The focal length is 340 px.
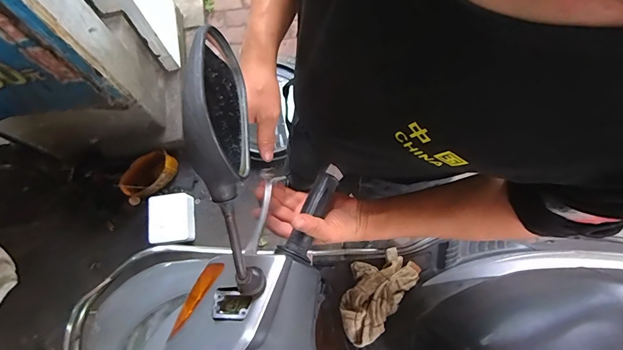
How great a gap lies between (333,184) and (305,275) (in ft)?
0.408

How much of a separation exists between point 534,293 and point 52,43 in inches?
46.44

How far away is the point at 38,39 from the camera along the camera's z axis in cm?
78.6

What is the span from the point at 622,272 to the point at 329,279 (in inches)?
27.00

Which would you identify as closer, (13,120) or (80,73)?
(80,73)

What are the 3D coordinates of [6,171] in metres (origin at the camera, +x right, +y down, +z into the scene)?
(-1.350, -0.013, 1.516)

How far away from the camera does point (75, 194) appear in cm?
141.6

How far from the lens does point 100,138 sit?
4.464 ft

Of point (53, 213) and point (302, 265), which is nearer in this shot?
point (302, 265)

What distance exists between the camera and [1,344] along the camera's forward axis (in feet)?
4.433

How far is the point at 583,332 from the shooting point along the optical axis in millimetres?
614

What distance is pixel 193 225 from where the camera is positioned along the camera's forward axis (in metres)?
1.404

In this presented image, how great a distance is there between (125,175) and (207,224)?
1.257 feet

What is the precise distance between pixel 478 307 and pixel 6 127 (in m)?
1.534

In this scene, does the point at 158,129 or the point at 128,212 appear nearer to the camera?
the point at 158,129

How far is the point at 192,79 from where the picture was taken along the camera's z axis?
0.838 feet

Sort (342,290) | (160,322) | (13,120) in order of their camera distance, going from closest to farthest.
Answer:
(160,322) < (342,290) < (13,120)

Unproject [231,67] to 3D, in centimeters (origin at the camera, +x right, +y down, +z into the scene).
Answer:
(-7.7, -10.4, 33.1)

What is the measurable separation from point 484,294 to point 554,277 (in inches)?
5.46

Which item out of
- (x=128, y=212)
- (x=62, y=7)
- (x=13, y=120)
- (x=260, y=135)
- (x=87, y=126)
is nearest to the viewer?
(x=260, y=135)

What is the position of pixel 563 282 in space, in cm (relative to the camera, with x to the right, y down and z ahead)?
(49.6, 21.1, 67.5)

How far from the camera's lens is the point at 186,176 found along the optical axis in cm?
148.7

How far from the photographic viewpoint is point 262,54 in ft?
1.327
